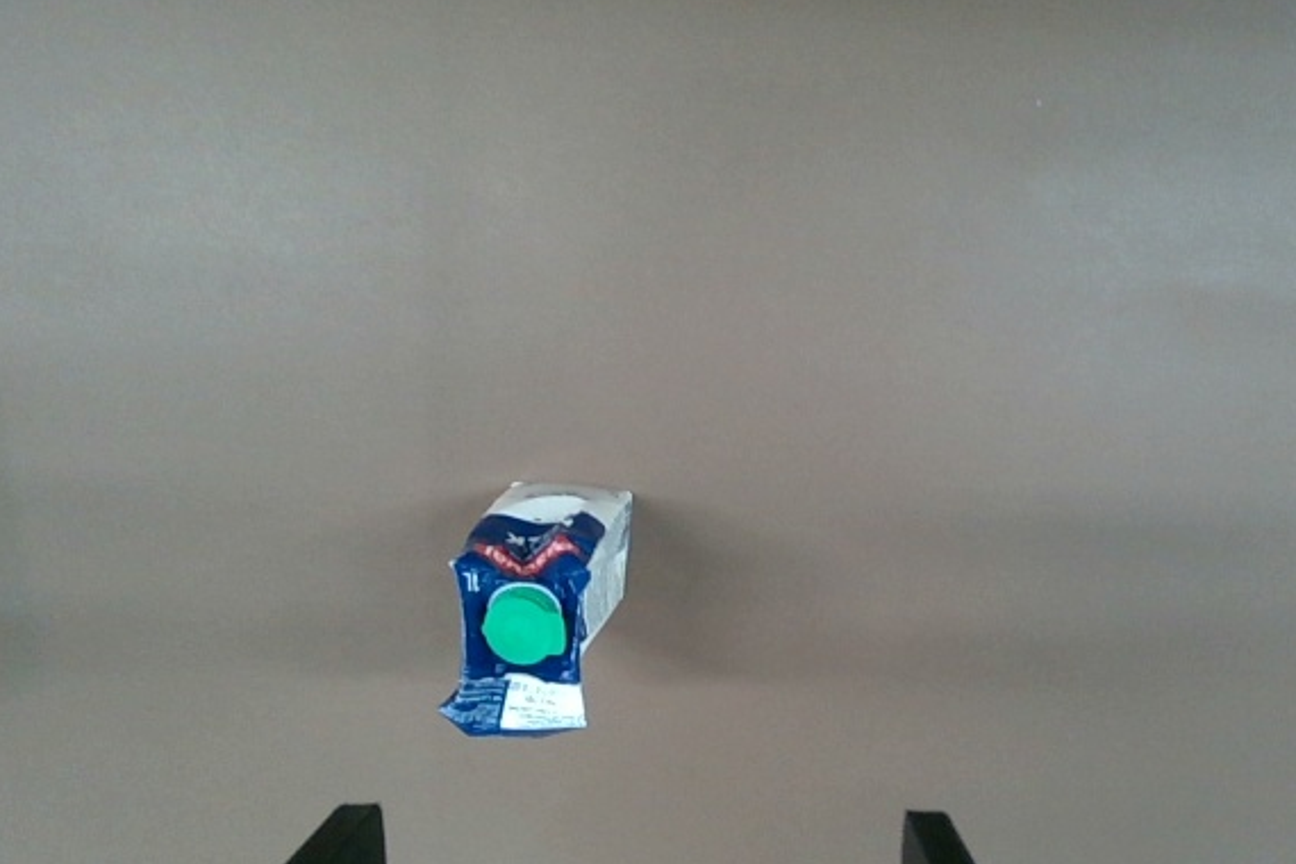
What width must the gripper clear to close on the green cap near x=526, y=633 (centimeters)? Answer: 3.4 centimeters.
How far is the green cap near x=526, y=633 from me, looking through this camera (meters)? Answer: 0.366 meters.
